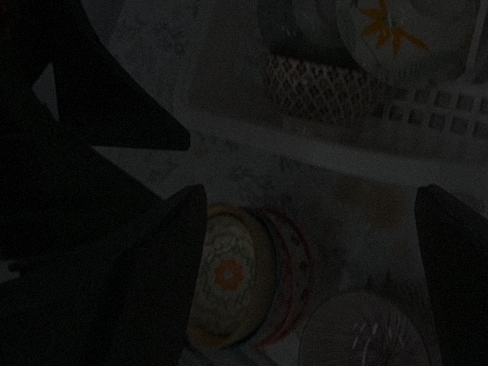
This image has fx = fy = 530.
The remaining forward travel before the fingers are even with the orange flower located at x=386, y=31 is 0.227 m.
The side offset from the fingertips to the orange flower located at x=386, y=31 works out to 0.054 m to the right.
